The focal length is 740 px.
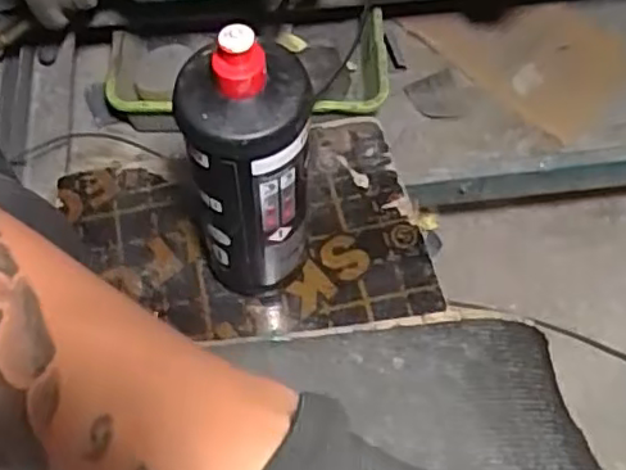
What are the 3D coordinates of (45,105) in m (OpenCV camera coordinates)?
(-0.294, -0.141, 0.785)

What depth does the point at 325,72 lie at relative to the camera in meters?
0.85

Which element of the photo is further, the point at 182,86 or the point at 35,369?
the point at 182,86

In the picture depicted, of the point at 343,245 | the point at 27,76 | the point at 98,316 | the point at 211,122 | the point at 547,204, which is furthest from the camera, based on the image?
the point at 547,204

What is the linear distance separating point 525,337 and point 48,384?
1.559ft

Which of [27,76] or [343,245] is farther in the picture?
[27,76]

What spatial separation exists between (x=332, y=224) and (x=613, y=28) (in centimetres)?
56.8

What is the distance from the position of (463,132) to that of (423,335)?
38.4 centimetres

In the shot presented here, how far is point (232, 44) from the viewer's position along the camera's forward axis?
38.7 centimetres

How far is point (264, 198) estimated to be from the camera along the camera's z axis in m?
0.47

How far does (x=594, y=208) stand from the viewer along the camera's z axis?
0.87 meters

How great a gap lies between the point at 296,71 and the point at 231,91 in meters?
0.04

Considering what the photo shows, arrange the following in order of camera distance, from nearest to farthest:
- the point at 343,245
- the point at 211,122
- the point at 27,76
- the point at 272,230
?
the point at 211,122 < the point at 272,230 < the point at 343,245 < the point at 27,76

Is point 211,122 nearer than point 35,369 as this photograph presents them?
No

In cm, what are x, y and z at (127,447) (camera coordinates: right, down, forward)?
(-4.7, 5.3, 19.1)

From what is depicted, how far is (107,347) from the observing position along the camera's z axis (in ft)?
0.67

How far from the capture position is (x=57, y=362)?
0.20 metres

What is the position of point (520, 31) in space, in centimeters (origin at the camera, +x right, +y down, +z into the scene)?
(27.2, -27.0, 98.4)

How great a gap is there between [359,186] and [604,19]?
0.52m

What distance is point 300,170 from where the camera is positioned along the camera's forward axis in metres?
0.48

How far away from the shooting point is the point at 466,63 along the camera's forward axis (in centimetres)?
98.8

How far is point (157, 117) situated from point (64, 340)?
26.35 inches

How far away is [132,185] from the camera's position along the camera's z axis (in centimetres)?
66.5
